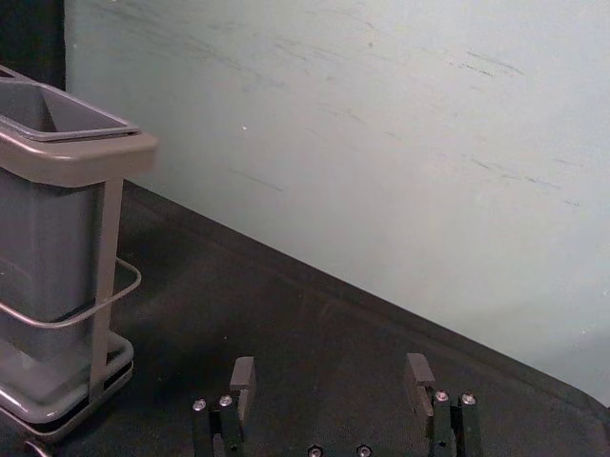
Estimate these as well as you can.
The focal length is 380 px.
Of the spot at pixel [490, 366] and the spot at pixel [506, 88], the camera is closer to the spot at pixel [490, 366].
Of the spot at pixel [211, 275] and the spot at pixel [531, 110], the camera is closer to the spot at pixel [211, 275].
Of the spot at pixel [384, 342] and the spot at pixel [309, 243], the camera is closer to the spot at pixel [384, 342].
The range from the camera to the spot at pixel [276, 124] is seventy-one centimetres.
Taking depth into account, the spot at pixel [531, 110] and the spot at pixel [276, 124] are forty-three centimetres apart.
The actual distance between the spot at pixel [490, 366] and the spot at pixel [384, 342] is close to twelve centimetres.
